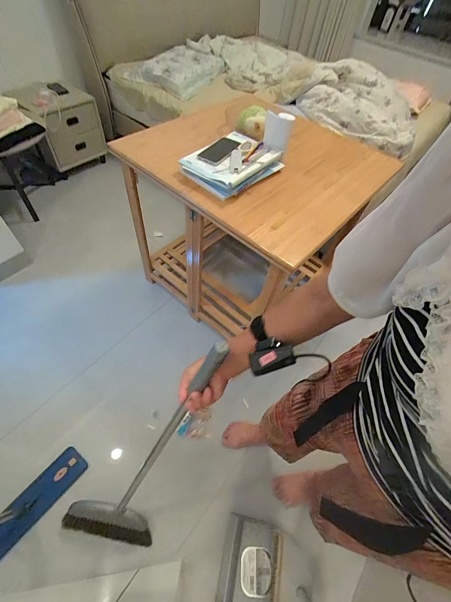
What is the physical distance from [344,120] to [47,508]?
7.204 feet

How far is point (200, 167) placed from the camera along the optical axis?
91.5 centimetres

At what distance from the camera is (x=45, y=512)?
1000 millimetres

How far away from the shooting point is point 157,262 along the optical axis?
61.99 inches

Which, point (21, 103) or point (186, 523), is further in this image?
point (21, 103)

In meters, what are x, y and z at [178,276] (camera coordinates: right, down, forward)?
(-0.280, -0.148, 1.650)

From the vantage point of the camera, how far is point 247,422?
124.5cm

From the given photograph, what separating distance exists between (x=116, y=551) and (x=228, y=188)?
1.28 meters

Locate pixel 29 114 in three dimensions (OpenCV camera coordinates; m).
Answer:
(-1.327, -1.261, 1.879)

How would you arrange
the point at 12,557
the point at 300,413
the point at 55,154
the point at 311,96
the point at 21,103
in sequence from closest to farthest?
the point at 300,413 < the point at 12,557 < the point at 311,96 < the point at 21,103 < the point at 55,154

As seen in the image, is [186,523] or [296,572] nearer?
[296,572]

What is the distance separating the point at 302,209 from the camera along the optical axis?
0.87m

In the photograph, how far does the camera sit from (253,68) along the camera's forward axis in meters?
2.21

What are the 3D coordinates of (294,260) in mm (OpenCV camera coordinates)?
(189, -110, 757)

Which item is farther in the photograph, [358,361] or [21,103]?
[21,103]

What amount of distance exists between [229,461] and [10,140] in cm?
205.8

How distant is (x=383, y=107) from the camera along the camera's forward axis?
1564 mm

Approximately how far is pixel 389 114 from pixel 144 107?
162.2cm

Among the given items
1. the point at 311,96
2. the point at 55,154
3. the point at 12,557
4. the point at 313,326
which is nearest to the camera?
the point at 313,326

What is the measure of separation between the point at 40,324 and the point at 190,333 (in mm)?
854

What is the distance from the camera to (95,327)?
5.205 feet

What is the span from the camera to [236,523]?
0.94 m

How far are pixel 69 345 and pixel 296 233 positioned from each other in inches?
58.07
